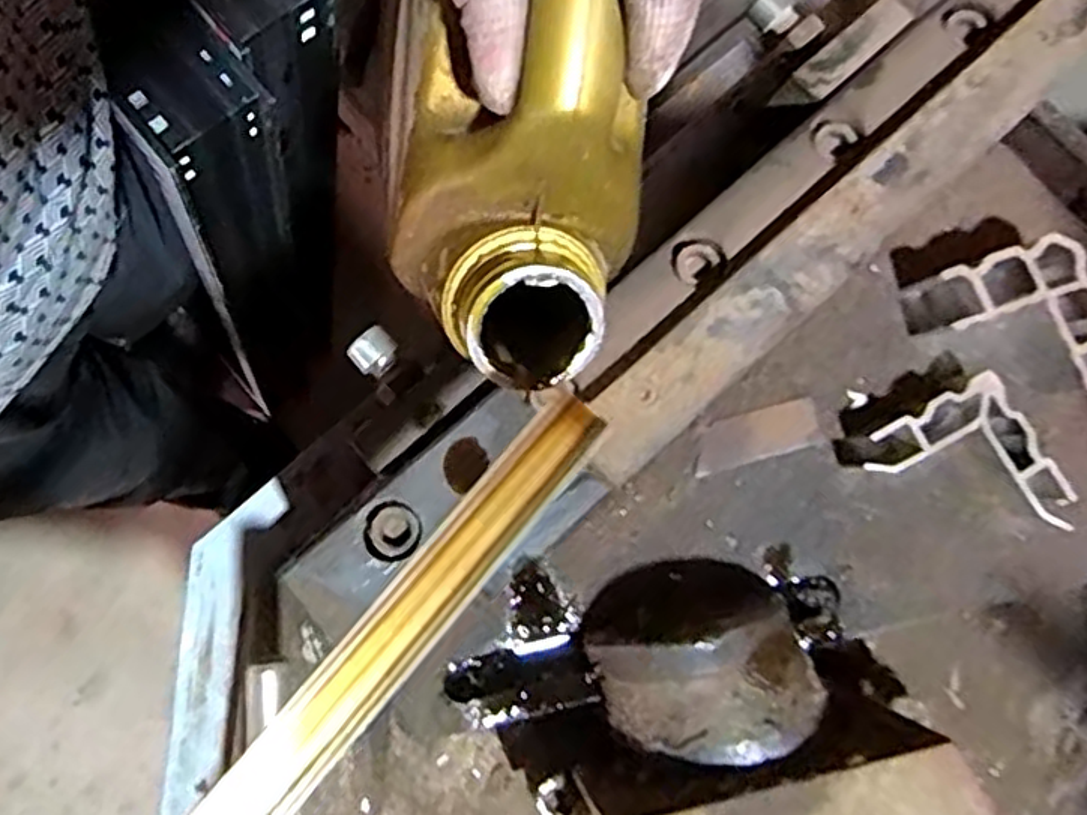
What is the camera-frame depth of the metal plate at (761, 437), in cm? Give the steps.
Edges: (697, 458), (820, 423)
Real size parallel to the image plane ≈ 4.8 cm
Size in pixels = √((820 - 697)² + (458 - 423)²) = 128 px
Focal length ≈ 860 px
Distance from the camera = focal length · real size / size in pixels = 860 · 4.8 / 128 = 32.2 cm
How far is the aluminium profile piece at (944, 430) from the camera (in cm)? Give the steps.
Edges: (840, 424), (1077, 495)
Real size parallel to the image plane ≈ 8.9 cm
Size in pixels = √((1077 - 840)² + (495 - 424)²) = 247 px
Distance from the camera = focal length · real size / size in pixels = 860 · 8.9 / 247 = 31.0 cm
